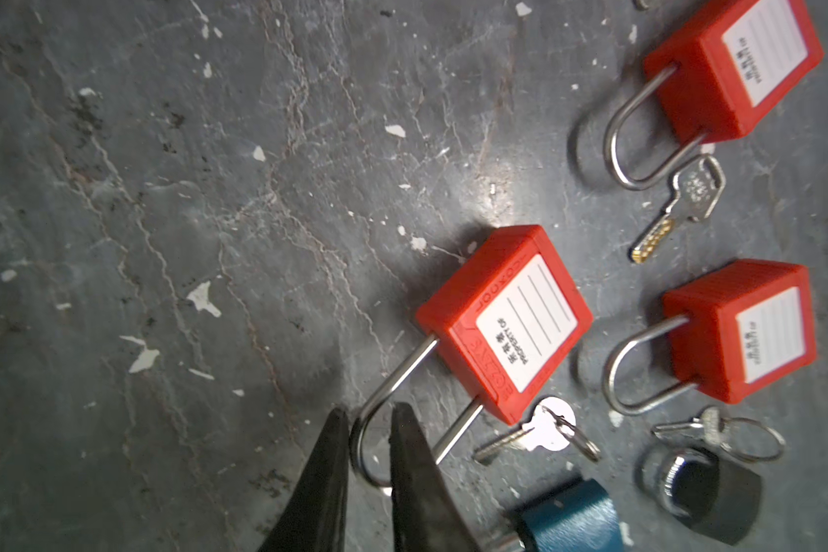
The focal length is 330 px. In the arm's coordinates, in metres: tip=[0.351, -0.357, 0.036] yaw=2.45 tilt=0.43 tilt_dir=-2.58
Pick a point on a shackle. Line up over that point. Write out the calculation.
Shackle: pixel (419, 355)
Going straight down, the gripper lands at: (363, 412)
Error right in the picture: about 0.016 m
Error up in the picture: about 0.018 m
Picture right, in the arm's axes = (cos(yaw), sin(yaw)) = (cos(2.45), sin(2.45)) = (-0.770, 0.638)
Picture up, in the arm's axes = (-sin(yaw), cos(yaw)) = (-0.638, -0.770)
Move = error right * picture right + error up * picture up = 0.016 * (-0.770, 0.638) + 0.018 * (-0.638, -0.770) = (-0.024, -0.004) m
Goal = tip + move = (0.351, -0.357) + (-0.024, -0.004) = (0.327, -0.361) m
Length of the move = sqrt((-0.024)^2 + (-0.004)^2) = 0.024 m
Lined up already (within 0.02 m)? 0.024 >= 0.02, so no
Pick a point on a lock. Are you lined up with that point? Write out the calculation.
Lock: pixel (739, 324)
Going straight down, the gripper lands at: (363, 412)
Error right in the picture: about 0.139 m
Error up in the picture: about 0.020 m
Picture right, in the arm's axes = (cos(yaw), sin(yaw)) = (cos(2.45), sin(2.45)) = (-0.770, 0.638)
Picture up, in the arm's axes = (-sin(yaw), cos(yaw)) = (-0.638, -0.770)
Move = error right * picture right + error up * picture up = 0.139 * (-0.770, 0.638) + 0.020 * (-0.638, -0.770) = (-0.120, 0.073) m
Goal = tip + move = (0.351, -0.357) + (-0.120, 0.073) = (0.231, -0.284) m
Length of the move = sqrt((-0.120)^2 + 0.073^2) = 0.140 m
Lined up (within 0.02 m)? 0.140 >= 0.02, so no
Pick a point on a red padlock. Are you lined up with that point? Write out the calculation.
Red padlock: pixel (508, 315)
Going straight down, the gripper lands at: (363, 412)
Error right in the picture: about 0.043 m
Error up in the picture: about 0.030 m
Picture right, in the arm's axes = (cos(yaw), sin(yaw)) = (cos(2.45), sin(2.45)) = (-0.770, 0.638)
Picture up, in the arm's axes = (-sin(yaw), cos(yaw)) = (-0.638, -0.770)
Move = error right * picture right + error up * picture up = 0.043 * (-0.770, 0.638) + 0.030 * (-0.638, -0.770) = (-0.052, 0.004) m
Goal = tip + move = (0.351, -0.357) + (-0.052, 0.004) = (0.299, -0.353) m
Length of the move = sqrt((-0.052)^2 + 0.004^2) = 0.052 m
Lined up (within 0.02 m)? 0.052 >= 0.02, so no
